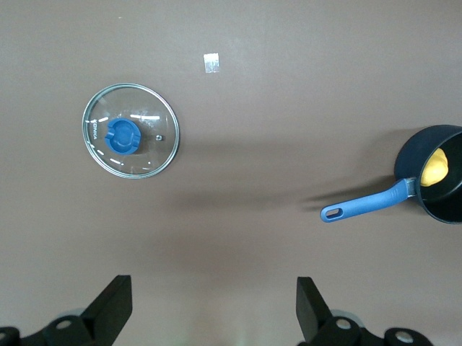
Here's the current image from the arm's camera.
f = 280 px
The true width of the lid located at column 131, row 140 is 0.17 meters.
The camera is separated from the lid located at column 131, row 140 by 0.46 meters.
